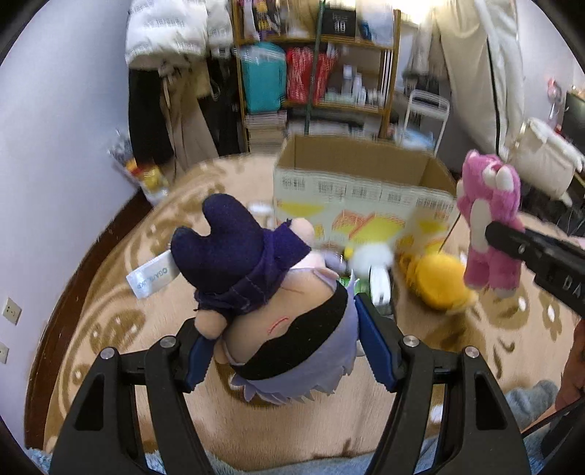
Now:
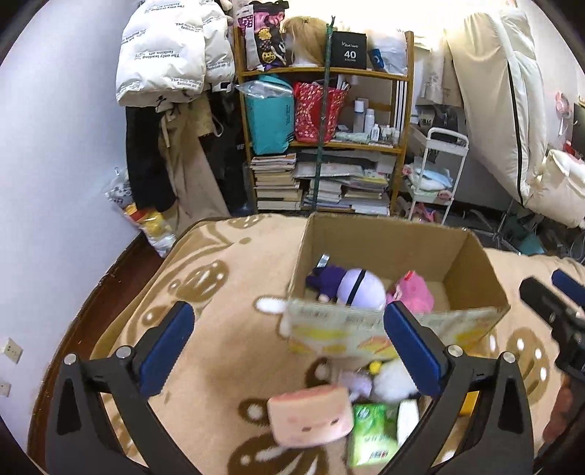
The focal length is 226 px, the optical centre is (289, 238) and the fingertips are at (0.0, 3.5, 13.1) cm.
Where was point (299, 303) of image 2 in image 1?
[281, 173]
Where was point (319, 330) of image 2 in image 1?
[299, 204]
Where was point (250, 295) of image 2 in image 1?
[243, 201]
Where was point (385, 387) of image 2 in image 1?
[358, 262]
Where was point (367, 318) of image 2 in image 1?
[336, 186]
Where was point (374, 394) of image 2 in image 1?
[348, 270]
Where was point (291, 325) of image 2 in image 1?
[276, 200]
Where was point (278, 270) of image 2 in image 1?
[267, 185]
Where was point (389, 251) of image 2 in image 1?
[359, 165]
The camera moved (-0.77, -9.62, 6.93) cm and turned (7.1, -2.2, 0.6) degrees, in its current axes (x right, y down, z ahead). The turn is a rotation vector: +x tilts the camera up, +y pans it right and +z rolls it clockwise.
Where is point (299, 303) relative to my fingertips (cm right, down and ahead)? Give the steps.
Same point in image 1: (281, 173)
Lens distortion: small
With the camera's turn undone = (281, 173) rotated by (-7.1, 2.2, -0.6) degrees = (289, 202)
Parallax in y = 202 - 303 = -101 px
Pixels from centre = 202 - 238 = -36 px
Depth = (focal length * move down - pixels from centre * move ahead) / parallax = (226 * (-9.62) - (-36) * 6.93) / (-101) = (-2174.12 - (-249.48)) / (-101) = -1924.64 / (-101) = 19.1 cm
Right of the camera: about 0.9 cm
Down from the camera: about 5.7 cm
Offset = (right, down, depth) - fingertips = (0.9, 5.7, 19.1) - (0.0, 3.5, 13.1) = (0.9, 2.2, 6.0) cm
Between the fingers? no
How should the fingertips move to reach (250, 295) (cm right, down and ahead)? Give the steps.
Same point in image 1: (243, 201)
Lens distortion: small
With the camera's turn undone = (243, 201) rotated by (-7.1, 2.2, -0.6) degrees = (252, 230)
Parallax in y = 230 - 295 = -65 px
Pixels from centre = 230 - 238 = -8 px
Depth = (focal length * move down - pixels from centre * move ahead) / parallax = (226 * (-9.62) - (-8) * 6.93) / (-65) = (-2174.12 - (-55.44)) / (-65) = -2118.68 / (-65) = 32.6 cm
Right of the camera: about -5.8 cm
Down from the camera: about 8.4 cm
Offset = (right, down, depth) - fingertips = (-5.8, 8.4, 32.6) - (0.0, 3.5, 13.1) = (-5.8, 4.9, 19.5) cm
Between the fingers? no
